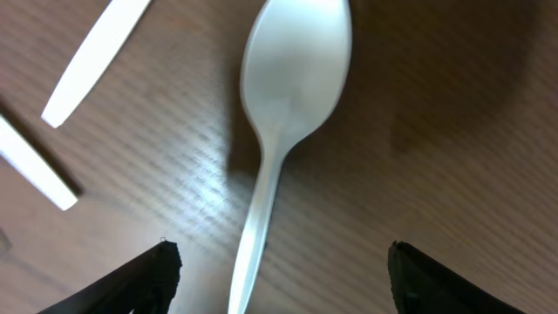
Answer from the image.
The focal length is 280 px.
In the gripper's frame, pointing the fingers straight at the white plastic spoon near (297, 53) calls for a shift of 7 millimeters to the right and 60 millimeters up.
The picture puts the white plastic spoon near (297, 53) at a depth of 109 millimeters.
